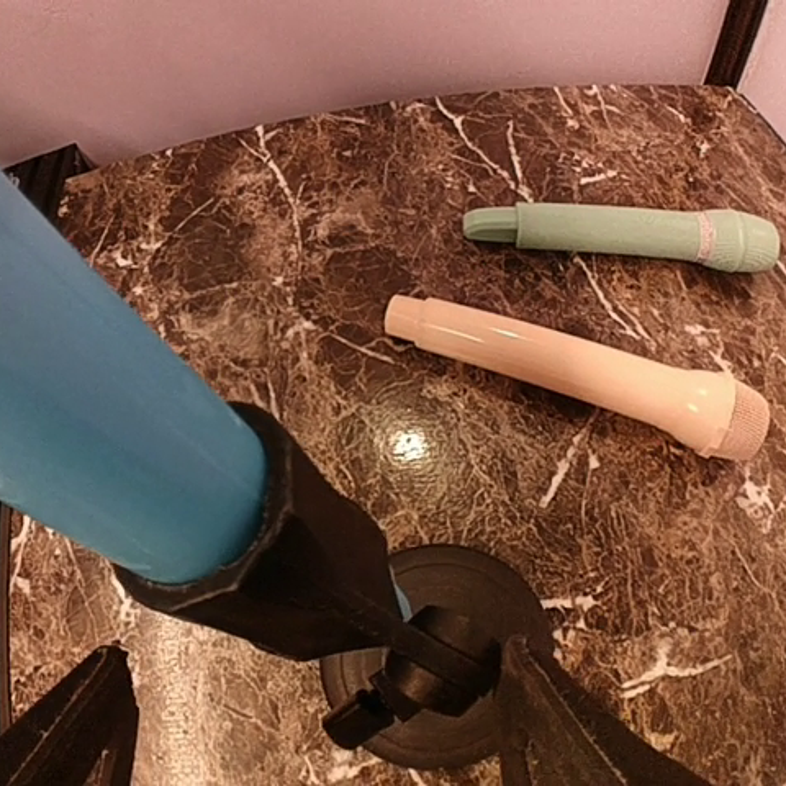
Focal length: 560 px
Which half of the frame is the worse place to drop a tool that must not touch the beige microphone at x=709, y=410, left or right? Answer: right
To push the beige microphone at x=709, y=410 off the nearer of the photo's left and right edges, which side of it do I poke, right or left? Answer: left
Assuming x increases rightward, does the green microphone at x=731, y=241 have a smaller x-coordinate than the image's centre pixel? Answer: no
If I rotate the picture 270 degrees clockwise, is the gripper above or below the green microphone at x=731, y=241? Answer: below
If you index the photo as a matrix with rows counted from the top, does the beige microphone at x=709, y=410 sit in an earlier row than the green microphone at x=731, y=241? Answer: no
